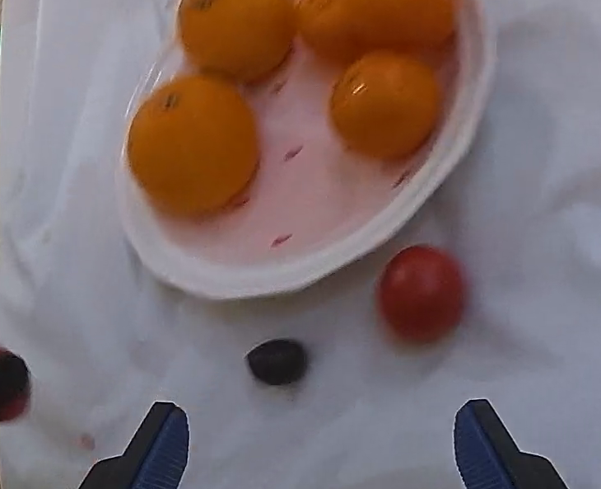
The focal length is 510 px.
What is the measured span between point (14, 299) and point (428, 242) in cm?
25.4

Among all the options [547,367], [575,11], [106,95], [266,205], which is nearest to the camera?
[547,367]

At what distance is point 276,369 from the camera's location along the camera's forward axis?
18.9cm

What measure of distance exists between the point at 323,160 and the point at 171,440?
5.80 inches

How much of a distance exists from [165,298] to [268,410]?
79 mm

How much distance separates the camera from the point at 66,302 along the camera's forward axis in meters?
0.263

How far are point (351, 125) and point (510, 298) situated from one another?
0.275 feet

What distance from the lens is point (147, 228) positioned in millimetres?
237

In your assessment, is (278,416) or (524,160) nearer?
(524,160)

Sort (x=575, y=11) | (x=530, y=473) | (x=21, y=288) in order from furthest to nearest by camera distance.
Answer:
(x=21, y=288) > (x=575, y=11) > (x=530, y=473)

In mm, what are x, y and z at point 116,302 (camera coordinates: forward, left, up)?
(251, 96, -29)

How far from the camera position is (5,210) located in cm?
32.5

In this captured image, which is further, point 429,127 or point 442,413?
point 429,127

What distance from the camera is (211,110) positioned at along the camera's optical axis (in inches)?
8.22

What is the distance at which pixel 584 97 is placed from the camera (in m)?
0.156

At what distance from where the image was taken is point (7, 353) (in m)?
0.168

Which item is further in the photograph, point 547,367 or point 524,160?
point 524,160

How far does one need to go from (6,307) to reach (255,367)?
0.658 ft

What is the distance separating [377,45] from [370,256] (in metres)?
0.082

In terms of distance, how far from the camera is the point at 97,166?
0.286 meters

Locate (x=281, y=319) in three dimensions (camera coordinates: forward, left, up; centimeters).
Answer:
(20.5, 0.8, -3.0)

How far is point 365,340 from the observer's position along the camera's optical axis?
0.603ft

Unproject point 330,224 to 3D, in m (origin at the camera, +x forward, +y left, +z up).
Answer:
(0.205, -0.012, 0.008)
